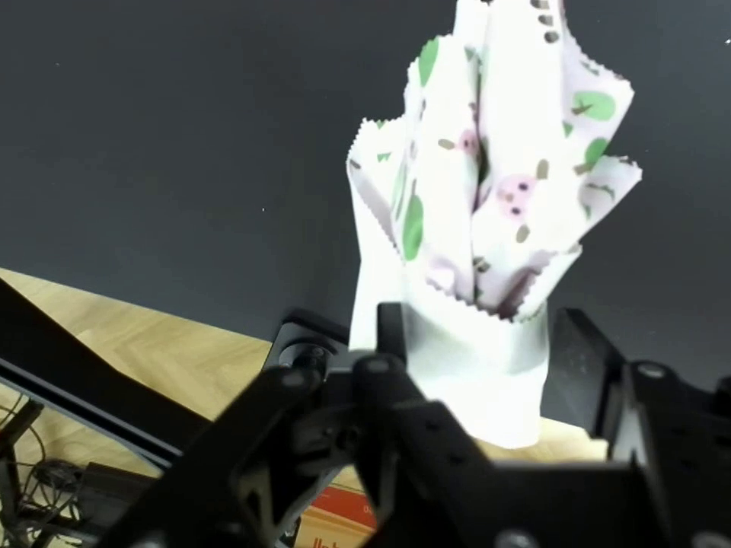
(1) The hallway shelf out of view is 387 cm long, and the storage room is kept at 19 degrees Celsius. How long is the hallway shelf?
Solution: The hallway shelf is 387 cm long.
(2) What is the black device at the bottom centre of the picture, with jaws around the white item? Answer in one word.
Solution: Gripper
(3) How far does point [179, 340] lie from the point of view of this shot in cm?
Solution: From the viewpoint of this photo, point [179, 340] is 153.4 cm away.
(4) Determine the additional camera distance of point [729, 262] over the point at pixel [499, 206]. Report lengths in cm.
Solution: The additional distance from the camera to point [729, 262], beyond the point at pixel [499, 206], is 25.9 cm.
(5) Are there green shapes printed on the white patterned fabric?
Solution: Yes, the white fabric has green shapes printed on it.
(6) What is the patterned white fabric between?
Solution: The gripper's jaws
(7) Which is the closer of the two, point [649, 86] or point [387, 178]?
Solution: Looking at point [649, 86] and point [387, 178], the camera sits closer to point [387, 178].
